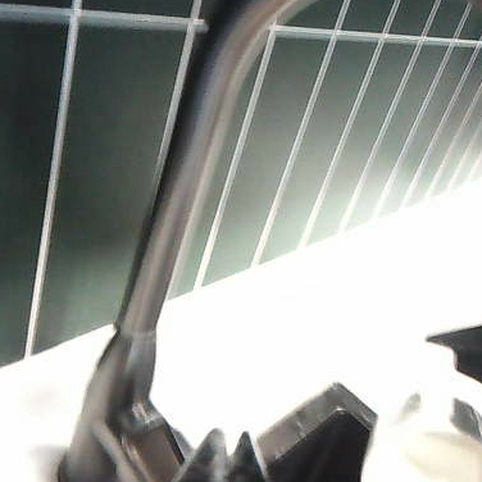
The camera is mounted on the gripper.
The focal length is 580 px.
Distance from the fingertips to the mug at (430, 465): 31.4 cm.
